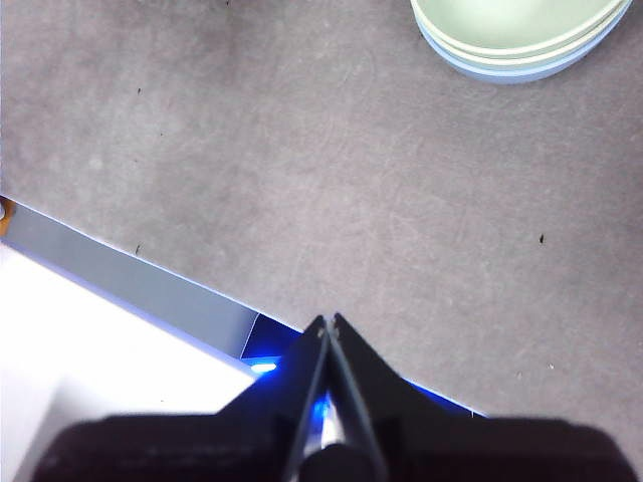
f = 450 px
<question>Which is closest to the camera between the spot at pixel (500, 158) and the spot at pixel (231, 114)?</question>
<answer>The spot at pixel (500, 158)</answer>
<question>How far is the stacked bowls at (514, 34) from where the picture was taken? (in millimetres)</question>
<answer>About 335 mm</answer>
